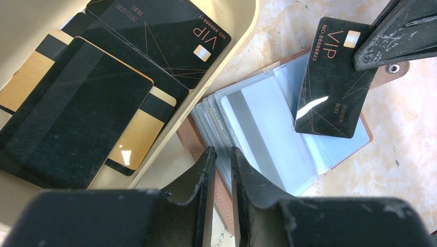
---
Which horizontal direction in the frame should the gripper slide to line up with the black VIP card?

right

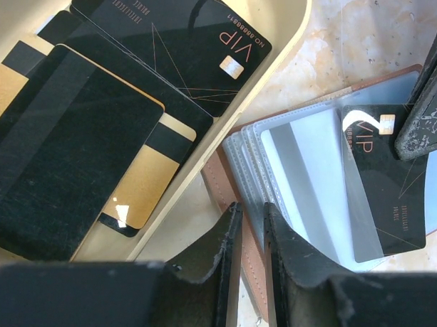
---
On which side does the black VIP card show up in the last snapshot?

right

